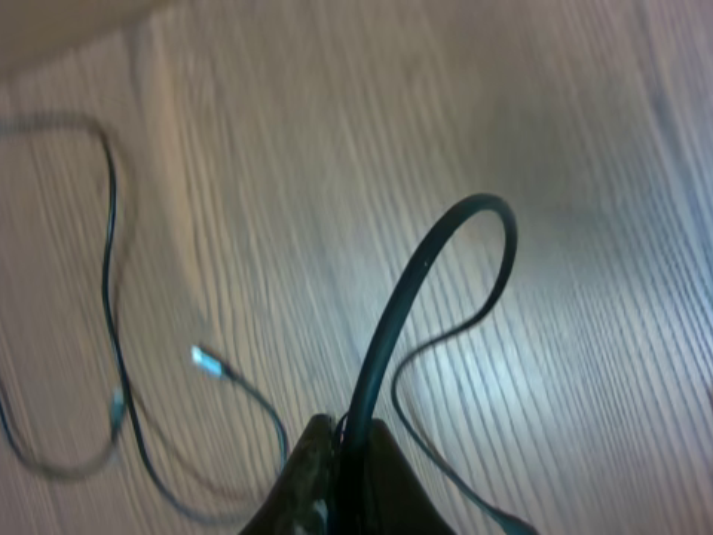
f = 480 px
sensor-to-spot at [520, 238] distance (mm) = 345
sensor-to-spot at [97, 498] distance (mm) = 446
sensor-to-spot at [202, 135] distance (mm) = 393
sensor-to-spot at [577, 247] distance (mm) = 337
